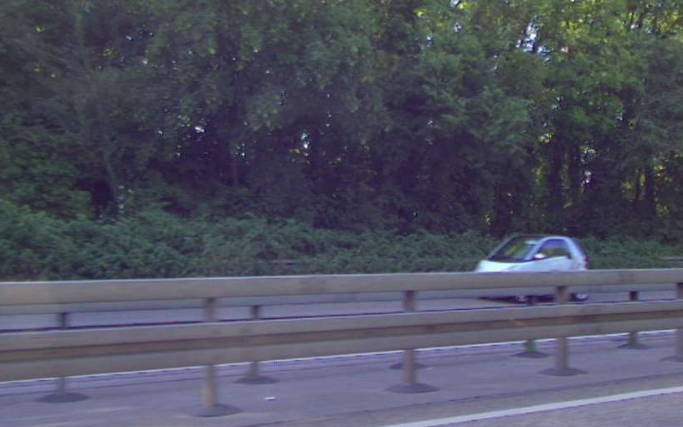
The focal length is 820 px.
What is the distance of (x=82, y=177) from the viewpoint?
23733 mm

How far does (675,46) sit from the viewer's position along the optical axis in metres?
33.1

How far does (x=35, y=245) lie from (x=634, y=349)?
13.5 metres

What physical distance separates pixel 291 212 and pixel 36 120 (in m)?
8.04

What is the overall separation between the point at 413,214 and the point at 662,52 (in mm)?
12246

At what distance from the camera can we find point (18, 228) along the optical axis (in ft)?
60.3

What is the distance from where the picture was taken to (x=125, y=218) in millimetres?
20528

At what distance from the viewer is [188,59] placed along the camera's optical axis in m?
23.5

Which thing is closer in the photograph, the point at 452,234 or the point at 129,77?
the point at 129,77

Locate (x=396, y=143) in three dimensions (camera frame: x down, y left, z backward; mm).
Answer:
(-2216, -1783, -27248)

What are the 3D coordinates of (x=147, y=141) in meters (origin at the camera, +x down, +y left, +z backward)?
(-1.97, 5.49, -23.09)

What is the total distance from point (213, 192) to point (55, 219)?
16.2 ft

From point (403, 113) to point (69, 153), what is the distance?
11.0 m

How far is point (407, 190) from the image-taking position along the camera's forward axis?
2961 cm

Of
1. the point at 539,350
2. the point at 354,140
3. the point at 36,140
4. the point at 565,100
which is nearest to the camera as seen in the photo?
the point at 539,350

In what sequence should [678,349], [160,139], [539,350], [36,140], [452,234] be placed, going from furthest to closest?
[452,234] > [160,139] > [36,140] > [539,350] > [678,349]

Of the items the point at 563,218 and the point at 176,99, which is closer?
the point at 176,99

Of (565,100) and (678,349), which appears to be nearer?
(678,349)

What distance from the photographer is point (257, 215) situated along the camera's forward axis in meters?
23.1

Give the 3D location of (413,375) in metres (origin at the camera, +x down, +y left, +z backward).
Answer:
(1.45, -0.67, -7.70)

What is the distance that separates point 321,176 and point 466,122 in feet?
16.5

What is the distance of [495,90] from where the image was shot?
2762 cm

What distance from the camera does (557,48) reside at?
113 feet
